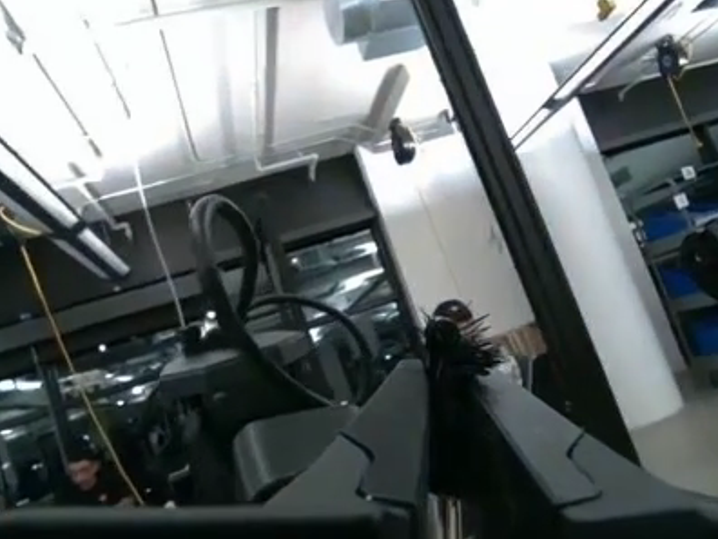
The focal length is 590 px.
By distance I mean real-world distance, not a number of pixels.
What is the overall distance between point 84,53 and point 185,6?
1.714ft

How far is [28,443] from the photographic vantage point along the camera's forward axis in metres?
4.170

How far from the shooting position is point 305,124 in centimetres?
407.9

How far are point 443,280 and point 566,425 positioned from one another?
4284 mm

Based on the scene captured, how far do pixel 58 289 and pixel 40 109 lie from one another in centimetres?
176.0

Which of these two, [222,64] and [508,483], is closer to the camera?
[508,483]

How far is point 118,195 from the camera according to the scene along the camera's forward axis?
409.1 centimetres

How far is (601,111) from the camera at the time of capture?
4.783 meters

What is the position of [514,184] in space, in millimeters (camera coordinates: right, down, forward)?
(152, -83, 568)

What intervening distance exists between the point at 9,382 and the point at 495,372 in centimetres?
489.4

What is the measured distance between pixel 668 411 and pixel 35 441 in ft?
14.547

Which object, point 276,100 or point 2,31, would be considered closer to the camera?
point 2,31

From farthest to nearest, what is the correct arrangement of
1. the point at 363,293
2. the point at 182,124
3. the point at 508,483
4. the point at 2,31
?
the point at 363,293, the point at 182,124, the point at 2,31, the point at 508,483

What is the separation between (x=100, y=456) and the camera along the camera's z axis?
4155 mm

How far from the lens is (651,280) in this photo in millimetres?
4642

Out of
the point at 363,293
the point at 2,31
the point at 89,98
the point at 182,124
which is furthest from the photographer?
the point at 363,293

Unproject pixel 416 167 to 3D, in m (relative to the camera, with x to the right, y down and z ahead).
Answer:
(0.444, -0.774, 4.492)

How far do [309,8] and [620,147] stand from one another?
3.000 meters

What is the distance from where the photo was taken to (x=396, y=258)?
437.3cm

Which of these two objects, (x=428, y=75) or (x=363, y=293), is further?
(x=363, y=293)

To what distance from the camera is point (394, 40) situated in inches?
111.49

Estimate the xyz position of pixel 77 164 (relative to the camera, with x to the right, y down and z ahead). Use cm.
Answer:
(-164.6, -61.6, 354.8)

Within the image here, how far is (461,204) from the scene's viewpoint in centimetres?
446.0
